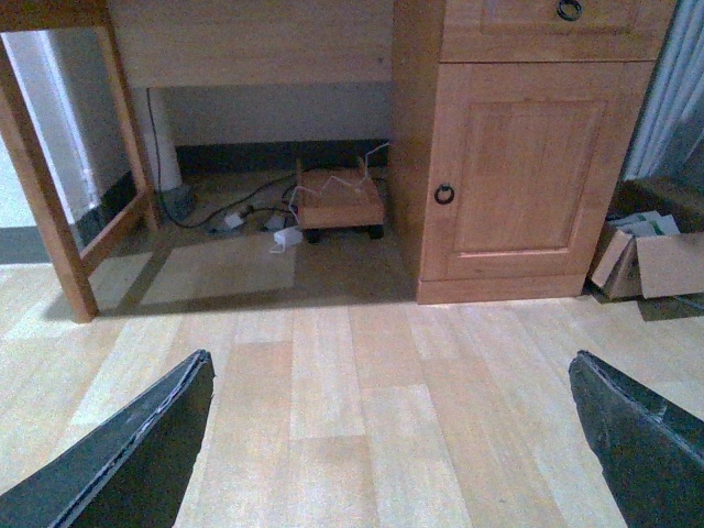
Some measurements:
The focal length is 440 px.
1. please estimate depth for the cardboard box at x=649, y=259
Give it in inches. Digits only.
38.5
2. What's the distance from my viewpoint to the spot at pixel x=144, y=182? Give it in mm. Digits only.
1305
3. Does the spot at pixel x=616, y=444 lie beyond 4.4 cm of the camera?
Yes
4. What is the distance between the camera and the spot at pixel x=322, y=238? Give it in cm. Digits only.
135.7
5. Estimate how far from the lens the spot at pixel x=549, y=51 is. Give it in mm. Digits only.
802
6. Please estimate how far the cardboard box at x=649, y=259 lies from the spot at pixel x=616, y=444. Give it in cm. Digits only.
108.7
